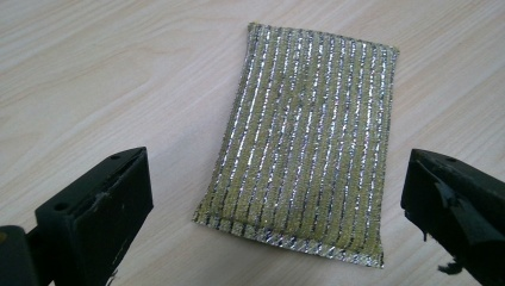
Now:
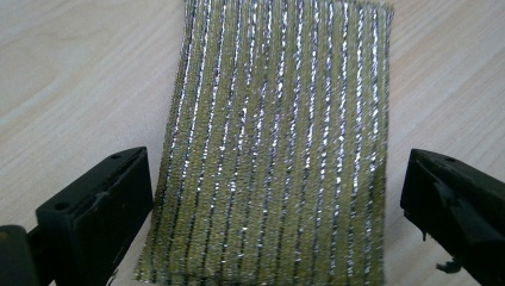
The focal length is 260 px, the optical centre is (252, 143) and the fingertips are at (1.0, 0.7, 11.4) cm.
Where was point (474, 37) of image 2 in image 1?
[460, 72]
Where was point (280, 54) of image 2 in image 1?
[315, 72]
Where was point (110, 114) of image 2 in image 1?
[186, 107]
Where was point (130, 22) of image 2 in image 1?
[206, 43]
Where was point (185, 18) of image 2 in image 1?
[249, 42]
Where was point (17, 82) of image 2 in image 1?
[121, 80]
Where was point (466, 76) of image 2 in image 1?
[453, 99]
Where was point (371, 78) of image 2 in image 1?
[379, 95]
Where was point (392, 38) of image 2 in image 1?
[397, 69]
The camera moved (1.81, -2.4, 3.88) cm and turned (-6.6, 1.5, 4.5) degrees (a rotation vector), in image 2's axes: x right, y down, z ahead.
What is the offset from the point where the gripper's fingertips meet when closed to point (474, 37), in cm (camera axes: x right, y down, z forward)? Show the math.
Same point in image 1: (460, 72)
Lens distortion: small
Corrected for the turn = (460, 72) rotated by (6.6, -1.5, -4.5) degrees = (450, 24)
Parallax in x = 450 − 474 = -24 px
Pixels from centre = 450 − 252 = 198 px
Depth = (focal length × move right − pixels from centre × move ahead) / parallax = (260 × 1.81 − 198 × 3.88) / (-24) = (470.6 − 768.24) / (-24) = -297.64 / (-24) = 12.4 cm
Right of the camera = (x − centre x) × depth / focal length = (474 − 252) × 12.4 / 260 = 10.6 cm
Down from the camera = (y − centre y) × depth / focal length = (37 − 143) × 12.4 / 260 = -5.1 cm
From the fingertips = (right, down, depth) − fingertips = (10.6, -5.1, 12.4) − (1.0, 0.7, 11.4) = (9.6, -5.8, 1.0) cm
If I closed now, would that point be between the fingertips? no
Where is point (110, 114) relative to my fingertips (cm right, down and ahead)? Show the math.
Same point in image 1: (186, 107)
Lens distortion: small
Corrected for the turn = (186, 107) rotated by (6.6, -1.5, -4.5) degrees = (173, 81)
Parallax in x = 173 − 110 = 63 px
Pixels from centre = 173 − 252 = -79 px
Depth = (focal length × move right − pixels from centre × move ahead) / parallax = (260 × 1.81 − (-79) × 3.88) / 63 = (470.6 − (-306.52)) / 63 = 777.12 / 63 = 12.3 cm
Right of the camera = (x − centre x) × depth / focal length = (110 − 252) × 12.3 / 260 = -6.7 cm
Down from the camera = (y − centre y) × depth / focal length = (114 − 143) × 12.3 / 260 = -1.4 cm
From the fingertips = (right, down, depth) − fingertips = (-6.7, -1.4, 12.3) − (1.0, 0.7, 11.4) = (-7.7, -2.1, 0.9) cm
If I closed now, would that point be between the fingertips? no
